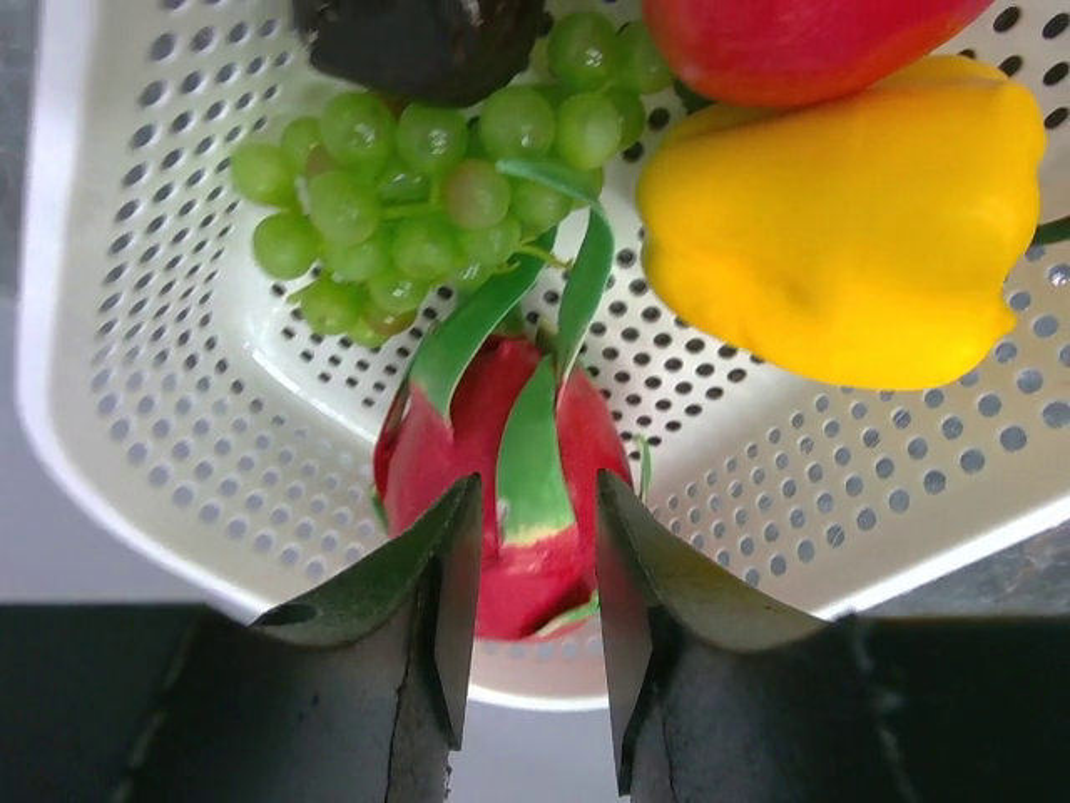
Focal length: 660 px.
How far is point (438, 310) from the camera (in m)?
0.242
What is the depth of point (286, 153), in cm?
17.5
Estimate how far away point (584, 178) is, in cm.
16.3
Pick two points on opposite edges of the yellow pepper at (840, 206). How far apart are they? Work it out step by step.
True size ≈ 6.7 cm
Edges: (840, 101), (840, 382)
Size in pixels = 382 − 101 = 281 px
